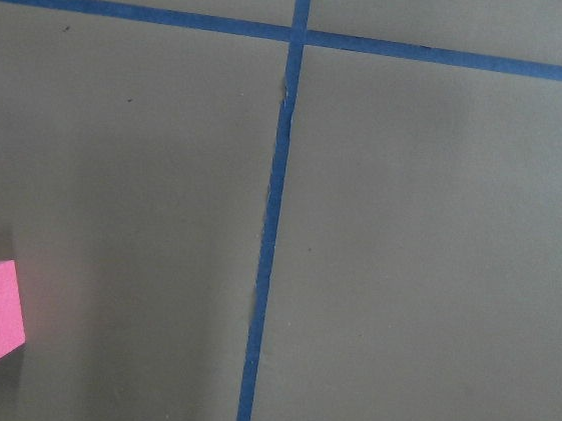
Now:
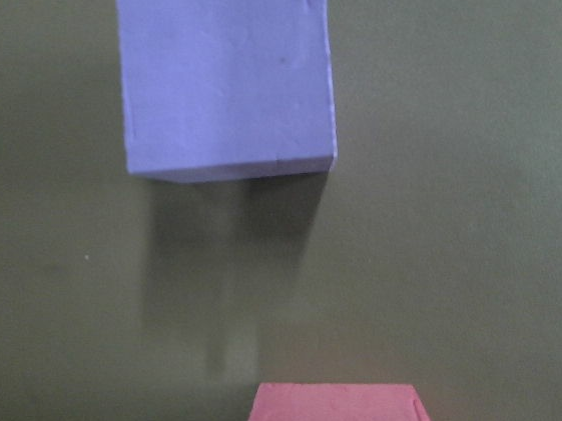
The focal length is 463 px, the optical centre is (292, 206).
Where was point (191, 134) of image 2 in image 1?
out of view
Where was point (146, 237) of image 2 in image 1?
out of view
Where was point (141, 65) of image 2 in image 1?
out of view
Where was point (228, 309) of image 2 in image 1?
out of view
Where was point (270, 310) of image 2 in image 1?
out of view
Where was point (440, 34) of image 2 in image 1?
[7, 53]
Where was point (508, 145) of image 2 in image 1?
[52, 115]
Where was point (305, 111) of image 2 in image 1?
out of view
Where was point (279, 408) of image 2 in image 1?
out of view
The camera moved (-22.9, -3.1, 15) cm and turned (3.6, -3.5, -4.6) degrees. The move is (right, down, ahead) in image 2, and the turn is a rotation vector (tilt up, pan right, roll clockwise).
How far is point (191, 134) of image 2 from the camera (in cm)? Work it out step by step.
Same point in image 1: out of view, so can't triangulate
Estimated depth ≈ 13.2 cm
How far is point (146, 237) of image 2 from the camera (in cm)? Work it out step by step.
Same point in image 1: out of view, so can't triangulate
Estimated depth ≈ 19.5 cm
